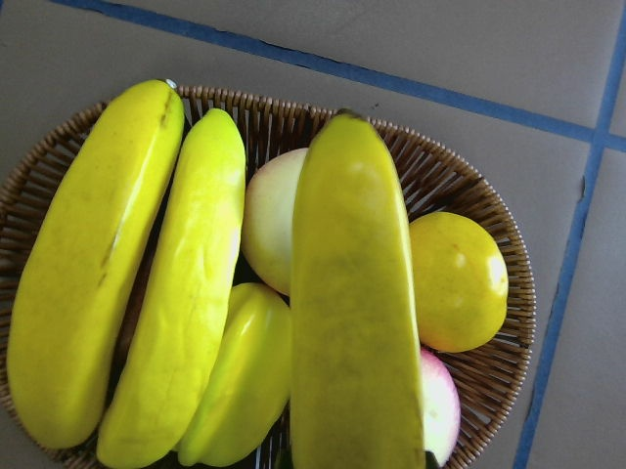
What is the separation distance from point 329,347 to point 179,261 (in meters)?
0.100

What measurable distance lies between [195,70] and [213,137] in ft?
0.297

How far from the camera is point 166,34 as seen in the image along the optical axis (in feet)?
0.931

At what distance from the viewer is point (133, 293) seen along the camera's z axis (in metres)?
0.201

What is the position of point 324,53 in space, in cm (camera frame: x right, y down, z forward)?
(0.7, -11.7, 29.4)

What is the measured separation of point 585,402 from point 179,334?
0.960 feet

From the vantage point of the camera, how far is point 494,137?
307 millimetres

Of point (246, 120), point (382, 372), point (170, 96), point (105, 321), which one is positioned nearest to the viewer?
point (382, 372)

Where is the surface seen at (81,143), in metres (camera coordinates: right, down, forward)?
(-0.126, -0.049, 0.246)

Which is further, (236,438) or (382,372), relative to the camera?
(236,438)

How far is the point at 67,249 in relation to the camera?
0.616ft

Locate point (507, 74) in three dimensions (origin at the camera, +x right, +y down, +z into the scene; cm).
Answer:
(13.1, -10.8, 30.7)

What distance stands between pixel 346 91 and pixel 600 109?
0.179m

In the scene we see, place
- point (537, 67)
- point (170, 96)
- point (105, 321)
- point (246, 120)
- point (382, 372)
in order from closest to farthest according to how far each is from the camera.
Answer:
point (382, 372) → point (105, 321) → point (170, 96) → point (246, 120) → point (537, 67)

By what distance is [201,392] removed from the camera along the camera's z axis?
20.6 centimetres

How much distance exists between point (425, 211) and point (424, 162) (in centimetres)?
3.7

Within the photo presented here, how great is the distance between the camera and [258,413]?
230 millimetres

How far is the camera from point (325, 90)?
29.5 centimetres

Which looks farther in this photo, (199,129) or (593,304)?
(593,304)

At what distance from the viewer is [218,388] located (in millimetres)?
215

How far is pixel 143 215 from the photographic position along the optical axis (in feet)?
0.643

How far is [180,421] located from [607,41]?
360 millimetres
